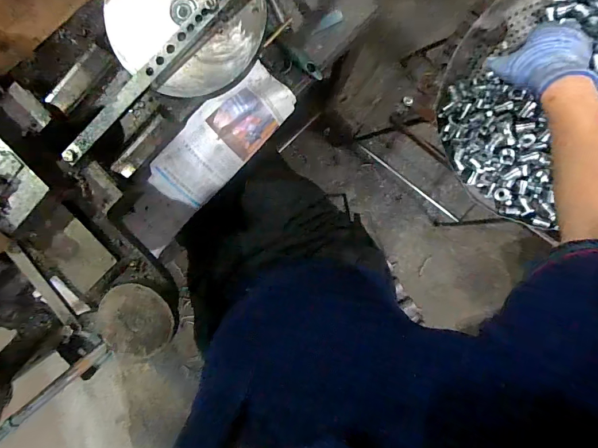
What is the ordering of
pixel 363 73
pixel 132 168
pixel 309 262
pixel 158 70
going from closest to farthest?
pixel 158 70 < pixel 132 168 < pixel 309 262 < pixel 363 73

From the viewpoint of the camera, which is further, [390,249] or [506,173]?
[390,249]

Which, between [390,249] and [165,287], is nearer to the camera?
[165,287]

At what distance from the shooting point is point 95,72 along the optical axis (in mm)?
436

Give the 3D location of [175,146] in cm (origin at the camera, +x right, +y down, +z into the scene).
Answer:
(-19.1, -11.8, 51.7)

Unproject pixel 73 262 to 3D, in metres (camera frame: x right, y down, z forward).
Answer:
(-0.290, 0.050, 0.416)

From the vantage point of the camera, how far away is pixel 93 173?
0.42 m

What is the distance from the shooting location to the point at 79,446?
1365mm

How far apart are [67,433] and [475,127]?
1.78 m

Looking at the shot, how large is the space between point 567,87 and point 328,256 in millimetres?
362

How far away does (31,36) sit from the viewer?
503 mm

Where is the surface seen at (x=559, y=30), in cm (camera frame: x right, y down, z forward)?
(31.9, -23.8, 46.4)

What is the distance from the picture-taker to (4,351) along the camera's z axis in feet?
2.00

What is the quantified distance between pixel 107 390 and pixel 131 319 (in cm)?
124.6

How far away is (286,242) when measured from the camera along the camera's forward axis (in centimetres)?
58.8

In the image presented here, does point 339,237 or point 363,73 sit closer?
point 339,237

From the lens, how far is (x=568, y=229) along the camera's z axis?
36.5cm

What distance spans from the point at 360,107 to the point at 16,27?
3.206 ft

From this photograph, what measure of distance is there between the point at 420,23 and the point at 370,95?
360 millimetres

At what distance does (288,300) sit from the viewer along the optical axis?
536 millimetres

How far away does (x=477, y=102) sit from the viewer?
1.879ft

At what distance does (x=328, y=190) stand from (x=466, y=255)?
53.6cm

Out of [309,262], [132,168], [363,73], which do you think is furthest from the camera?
[363,73]
